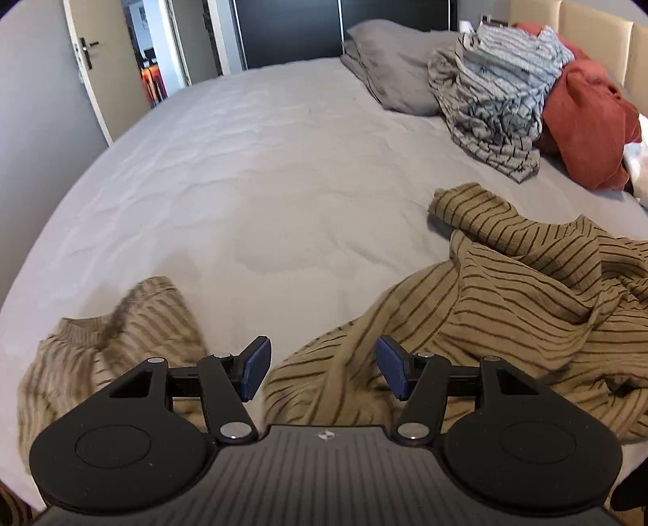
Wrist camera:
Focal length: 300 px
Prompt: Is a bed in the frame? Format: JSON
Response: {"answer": true}

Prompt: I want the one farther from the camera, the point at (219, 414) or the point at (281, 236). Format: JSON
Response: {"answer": "point at (281, 236)"}

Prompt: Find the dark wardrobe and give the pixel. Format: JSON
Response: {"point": [324, 28]}

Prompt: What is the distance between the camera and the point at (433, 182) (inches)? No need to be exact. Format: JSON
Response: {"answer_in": 17}

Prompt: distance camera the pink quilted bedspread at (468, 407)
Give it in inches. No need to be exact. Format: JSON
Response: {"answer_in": null}

